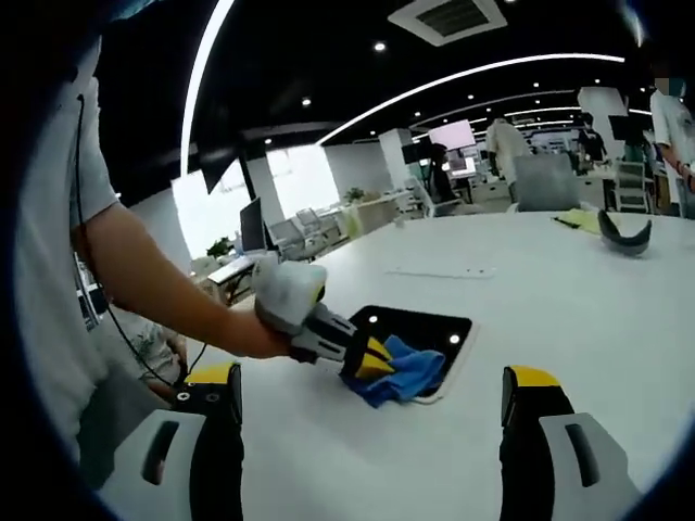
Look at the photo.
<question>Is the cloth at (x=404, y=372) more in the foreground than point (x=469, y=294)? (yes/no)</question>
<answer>Yes</answer>
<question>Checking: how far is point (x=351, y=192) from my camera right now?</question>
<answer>468 centimeters</answer>
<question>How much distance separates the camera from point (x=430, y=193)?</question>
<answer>221 centimeters</answer>
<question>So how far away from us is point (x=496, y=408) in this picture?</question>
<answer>17 centimeters</answer>
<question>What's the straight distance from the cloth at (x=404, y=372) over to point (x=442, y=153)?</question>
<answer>234 centimeters</answer>
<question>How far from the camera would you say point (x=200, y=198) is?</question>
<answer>351 centimeters</answer>
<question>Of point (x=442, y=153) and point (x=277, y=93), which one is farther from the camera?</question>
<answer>Point (x=277, y=93)</answer>
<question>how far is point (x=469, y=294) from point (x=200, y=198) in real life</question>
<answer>481 centimeters</answer>
